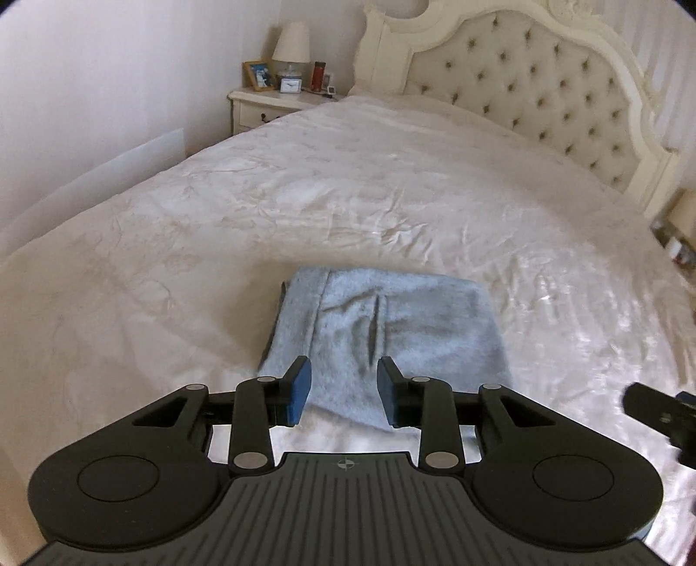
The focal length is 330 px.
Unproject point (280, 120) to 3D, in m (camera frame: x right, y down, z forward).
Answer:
(-0.189, -0.502, 0.841)

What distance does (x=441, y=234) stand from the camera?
0.579 meters

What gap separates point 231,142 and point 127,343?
0.569 metres

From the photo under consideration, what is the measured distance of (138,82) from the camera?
2.854 ft

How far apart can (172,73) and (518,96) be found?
1557 mm

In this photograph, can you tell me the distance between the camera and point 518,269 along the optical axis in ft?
1.802

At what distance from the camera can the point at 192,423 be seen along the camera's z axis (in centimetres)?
7.1

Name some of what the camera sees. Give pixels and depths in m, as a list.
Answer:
- nightstand [269,104]: 1.337 m
- white bedspread [304,195]: 0.579 m
- cream tufted headboard [521,74]: 1.065 m
- light blue fleecy pants [383,335]: 0.349 m

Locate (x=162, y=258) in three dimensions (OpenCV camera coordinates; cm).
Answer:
(-25.3, -4.5, 39.2)

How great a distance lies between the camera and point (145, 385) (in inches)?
10.83

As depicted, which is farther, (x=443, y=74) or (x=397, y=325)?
(x=443, y=74)

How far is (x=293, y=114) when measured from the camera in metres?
0.893

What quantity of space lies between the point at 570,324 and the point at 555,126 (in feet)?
4.038

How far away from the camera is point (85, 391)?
24.1cm

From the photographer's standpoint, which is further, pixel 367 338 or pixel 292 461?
pixel 367 338

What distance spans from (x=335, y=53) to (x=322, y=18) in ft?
0.797

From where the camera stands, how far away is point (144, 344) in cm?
30.5

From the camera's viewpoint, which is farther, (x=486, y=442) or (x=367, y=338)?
(x=367, y=338)
